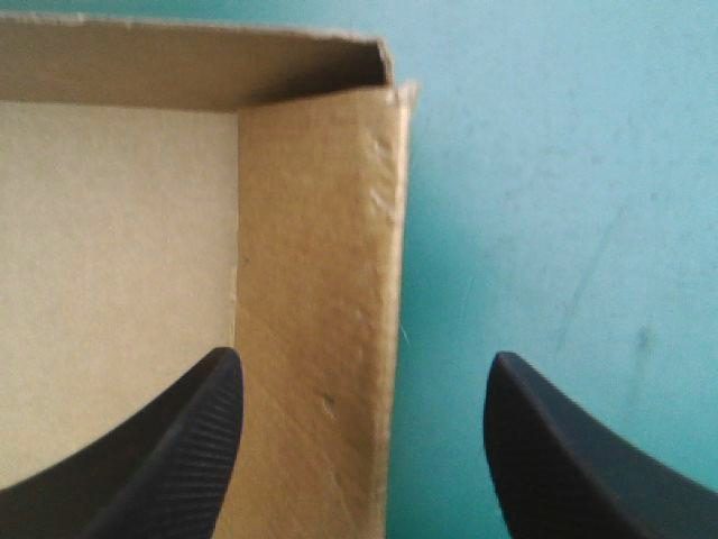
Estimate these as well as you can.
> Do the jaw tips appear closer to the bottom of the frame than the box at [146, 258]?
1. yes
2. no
1. yes
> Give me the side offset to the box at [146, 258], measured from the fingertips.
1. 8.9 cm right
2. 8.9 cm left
2. 8.9 cm left
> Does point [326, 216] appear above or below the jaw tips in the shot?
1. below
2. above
2. above
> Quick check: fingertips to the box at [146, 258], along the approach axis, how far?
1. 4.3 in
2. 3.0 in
1. 4.3 in
